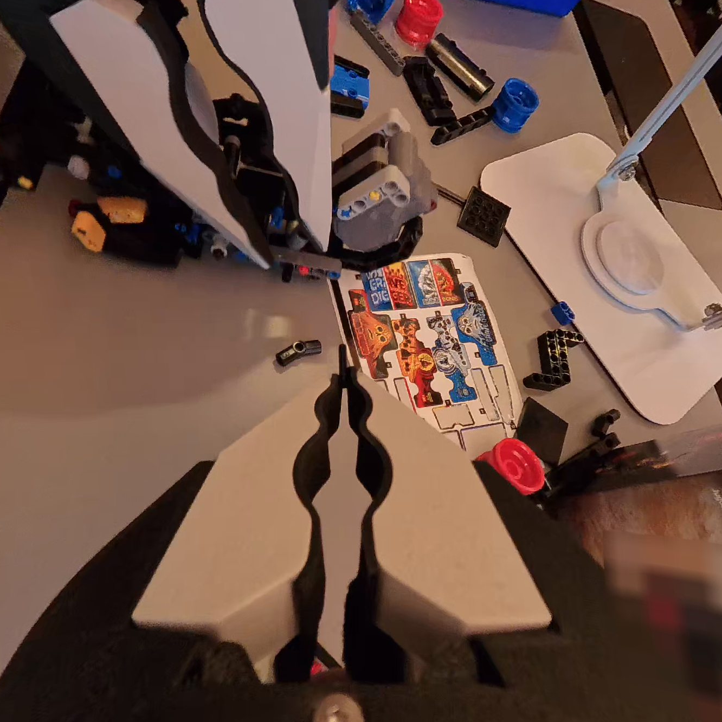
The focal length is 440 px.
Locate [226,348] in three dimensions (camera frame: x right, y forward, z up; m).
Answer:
(-0.068, 0.219, 0.004)

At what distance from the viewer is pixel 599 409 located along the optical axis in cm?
29.3

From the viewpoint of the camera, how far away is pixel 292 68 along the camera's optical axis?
0.486 feet

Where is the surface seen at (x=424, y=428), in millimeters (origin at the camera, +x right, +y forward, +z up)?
(15, 105, -17)

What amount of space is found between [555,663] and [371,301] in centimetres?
22.2

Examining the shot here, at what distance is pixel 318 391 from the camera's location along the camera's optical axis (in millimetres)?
120

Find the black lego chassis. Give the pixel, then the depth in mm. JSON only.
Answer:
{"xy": [138, 237], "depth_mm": 211}

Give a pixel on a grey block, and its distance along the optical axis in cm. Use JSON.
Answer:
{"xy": [380, 192], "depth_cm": 19.3}

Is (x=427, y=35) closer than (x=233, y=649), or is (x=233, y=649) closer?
(x=233, y=649)

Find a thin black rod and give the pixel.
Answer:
[341,358]

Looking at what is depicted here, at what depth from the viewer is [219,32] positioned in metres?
0.14

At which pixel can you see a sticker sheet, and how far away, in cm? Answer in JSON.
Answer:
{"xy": [431, 339], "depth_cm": 26.7}

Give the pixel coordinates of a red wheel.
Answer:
(513, 465)

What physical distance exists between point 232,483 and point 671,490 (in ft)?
0.62

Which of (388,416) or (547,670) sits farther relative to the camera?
(388,416)

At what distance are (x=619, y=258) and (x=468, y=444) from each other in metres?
0.20

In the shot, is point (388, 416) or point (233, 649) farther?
point (388, 416)

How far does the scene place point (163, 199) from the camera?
210 mm

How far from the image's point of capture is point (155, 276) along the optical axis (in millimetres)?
222

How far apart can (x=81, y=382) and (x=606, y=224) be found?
14.43 inches

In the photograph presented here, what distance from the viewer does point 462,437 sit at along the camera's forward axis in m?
0.24

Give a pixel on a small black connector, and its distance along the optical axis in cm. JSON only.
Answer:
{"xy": [298, 349], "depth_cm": 22.8}

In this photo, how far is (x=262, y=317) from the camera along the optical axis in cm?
23.4
